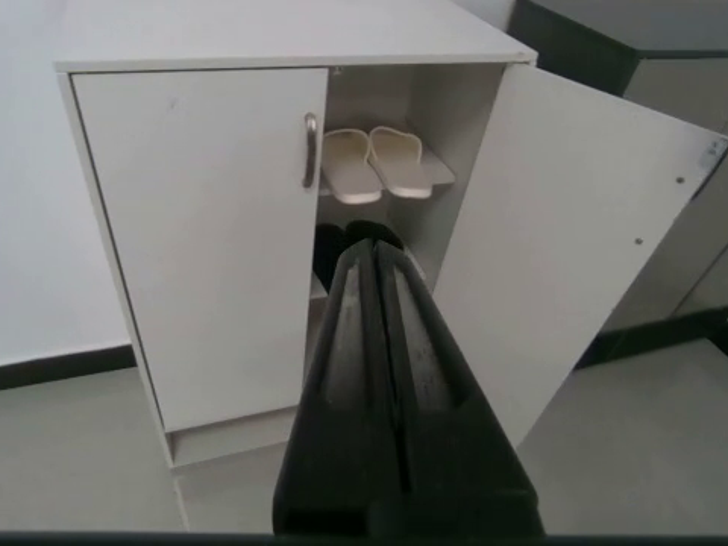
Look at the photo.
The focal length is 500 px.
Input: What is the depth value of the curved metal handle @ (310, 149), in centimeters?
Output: Around 38.8 cm
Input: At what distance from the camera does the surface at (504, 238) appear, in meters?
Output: Around 0.506 m
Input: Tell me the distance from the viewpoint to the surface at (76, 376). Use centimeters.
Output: Around 72.4 cm
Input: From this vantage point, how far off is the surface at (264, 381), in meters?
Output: Around 0.581 m
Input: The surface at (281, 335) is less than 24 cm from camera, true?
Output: No
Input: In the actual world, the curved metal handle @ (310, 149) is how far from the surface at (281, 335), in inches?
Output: Around 8.9 in
